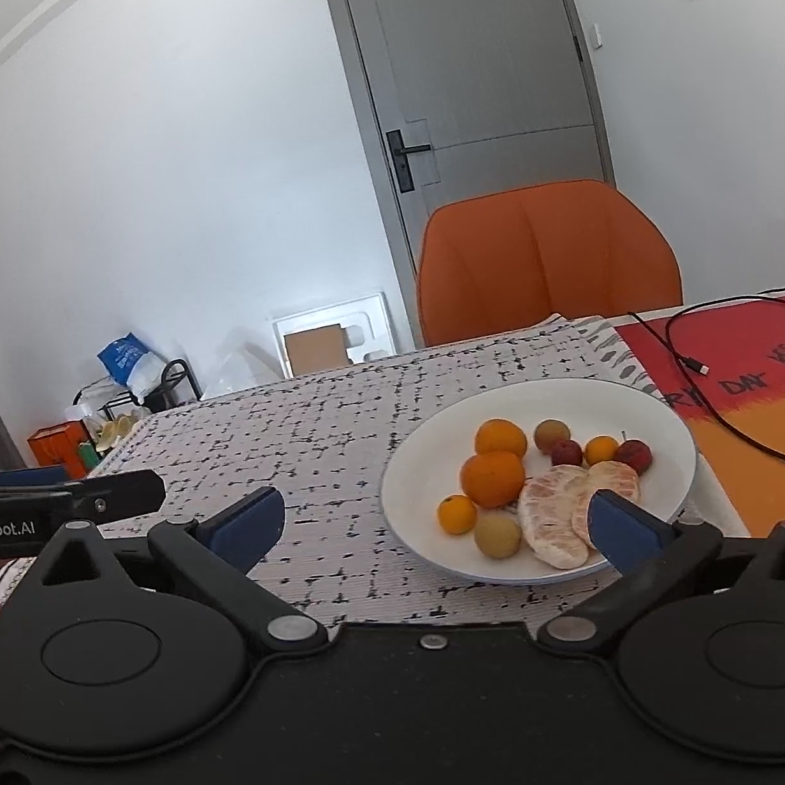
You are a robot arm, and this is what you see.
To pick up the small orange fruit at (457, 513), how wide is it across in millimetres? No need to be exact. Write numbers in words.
Twenty-five millimetres.

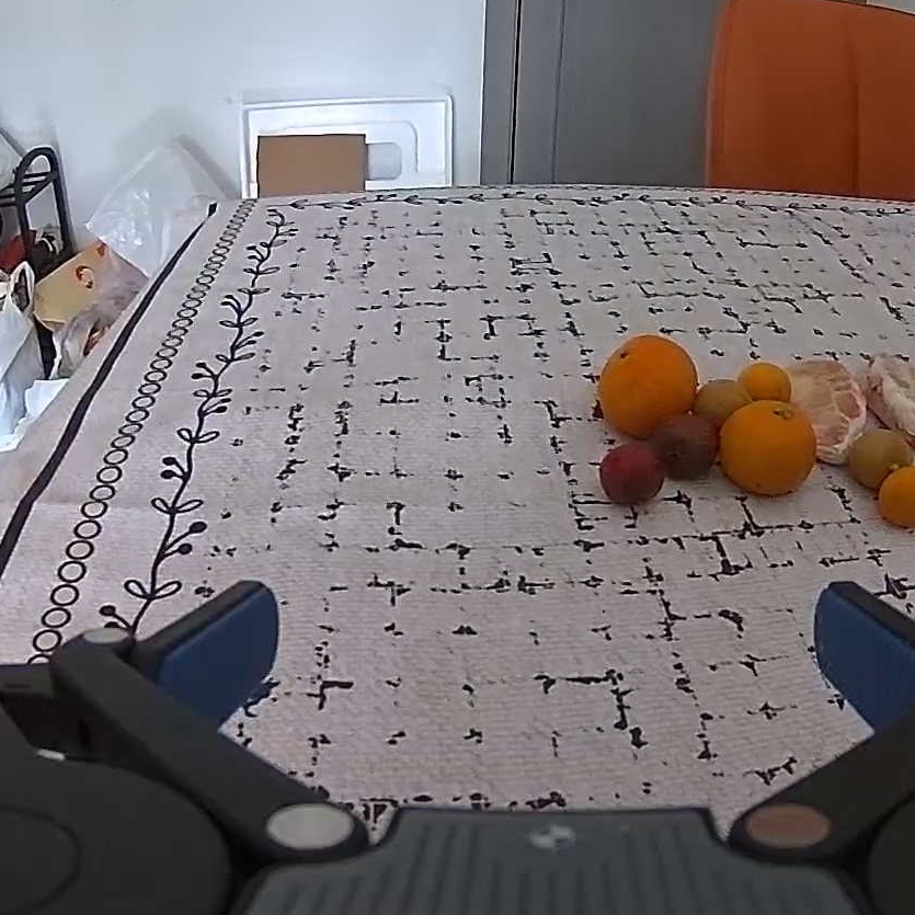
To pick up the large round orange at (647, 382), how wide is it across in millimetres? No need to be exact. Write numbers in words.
Forty-three millimetres.

